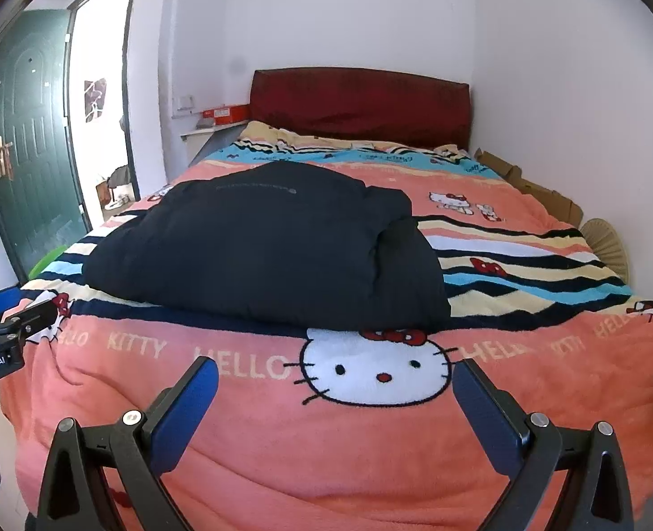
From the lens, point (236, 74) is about 159.6 cm away.
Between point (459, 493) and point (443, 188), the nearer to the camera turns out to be point (459, 493).
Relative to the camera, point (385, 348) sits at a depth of 26.9 cm.
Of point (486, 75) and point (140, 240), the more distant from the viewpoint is point (486, 75).
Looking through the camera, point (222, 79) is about 161.1 cm away.
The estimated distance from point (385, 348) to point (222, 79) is 217.0 cm.
